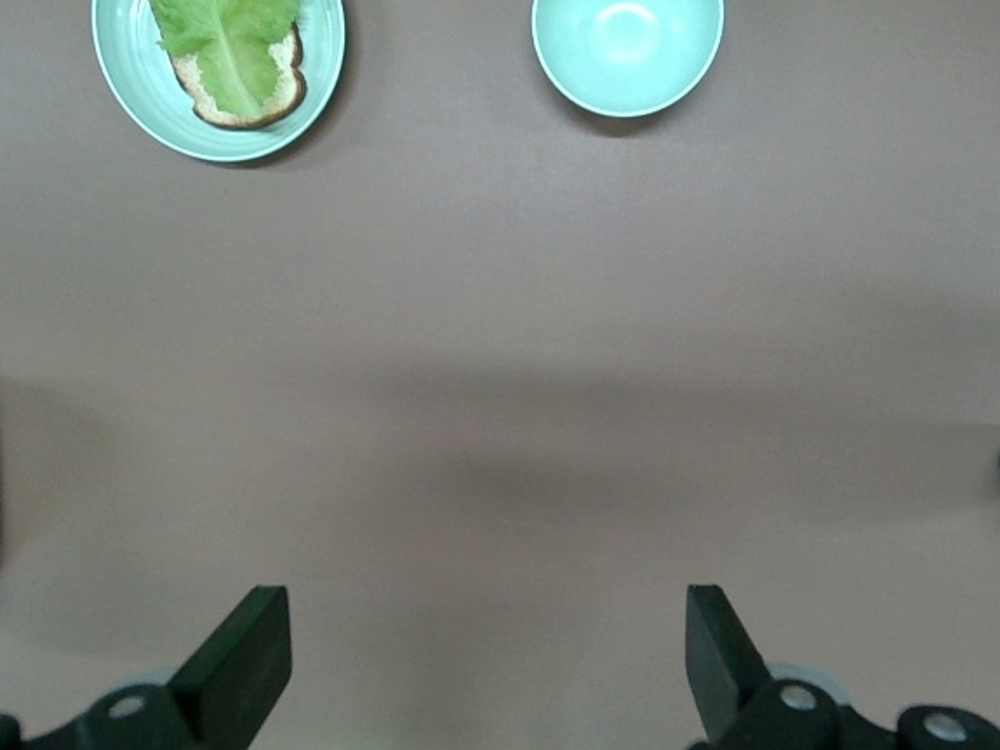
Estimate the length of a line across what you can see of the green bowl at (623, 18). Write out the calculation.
True size ≈ 13.7 cm
Opposite edges: (533, 18), (722, 18)
Size in pixels = 722 - 533 = 189 px
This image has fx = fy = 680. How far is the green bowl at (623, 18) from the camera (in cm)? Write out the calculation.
Depth = focal length × true size / size in pixels = 680 × 13.7 / 189 = 49.3 cm
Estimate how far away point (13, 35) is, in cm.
55.6
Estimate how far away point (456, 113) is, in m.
0.55
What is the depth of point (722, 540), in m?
0.59
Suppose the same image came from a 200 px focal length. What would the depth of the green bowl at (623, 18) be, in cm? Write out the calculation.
Depth = focal length × true size / size in pixels = 200 × 13.7 / 189 = 14.5 cm
